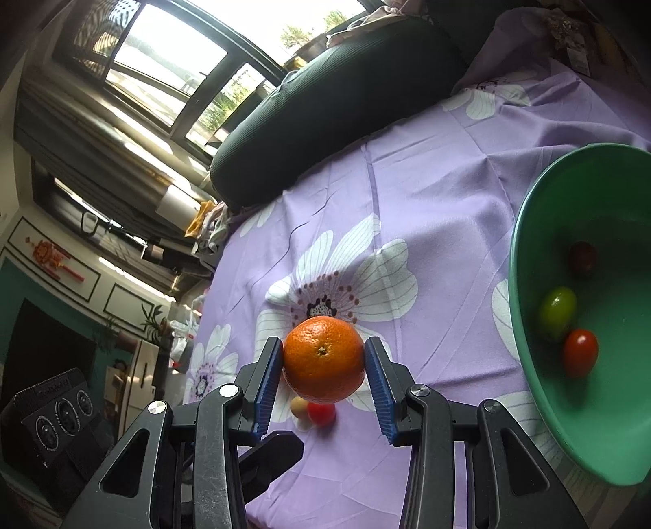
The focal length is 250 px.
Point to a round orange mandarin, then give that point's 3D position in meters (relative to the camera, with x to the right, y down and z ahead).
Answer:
(324, 358), at (0.000, 0.035, 0.108)

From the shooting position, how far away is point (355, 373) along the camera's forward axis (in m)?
0.111

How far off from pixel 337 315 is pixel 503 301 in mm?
172

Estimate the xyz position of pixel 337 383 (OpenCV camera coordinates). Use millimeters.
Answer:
(6, 48, 108)

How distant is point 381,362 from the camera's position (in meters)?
0.095

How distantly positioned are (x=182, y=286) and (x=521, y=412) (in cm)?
271.8

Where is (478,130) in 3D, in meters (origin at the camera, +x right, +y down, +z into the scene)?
(0.213, -0.206, 0.253)

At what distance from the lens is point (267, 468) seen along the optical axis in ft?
0.261

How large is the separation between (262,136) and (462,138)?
0.467 metres

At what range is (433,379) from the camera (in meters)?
0.163

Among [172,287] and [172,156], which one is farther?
[172,287]

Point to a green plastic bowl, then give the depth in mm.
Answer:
[525, 252], 113 mm

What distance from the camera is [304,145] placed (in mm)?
529

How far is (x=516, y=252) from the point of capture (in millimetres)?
106

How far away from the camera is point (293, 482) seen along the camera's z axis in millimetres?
190

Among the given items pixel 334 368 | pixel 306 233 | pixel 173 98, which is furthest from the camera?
pixel 173 98

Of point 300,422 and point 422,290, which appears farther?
point 300,422

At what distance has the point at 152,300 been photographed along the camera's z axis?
2063 millimetres

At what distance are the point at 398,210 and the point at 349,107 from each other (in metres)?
0.318
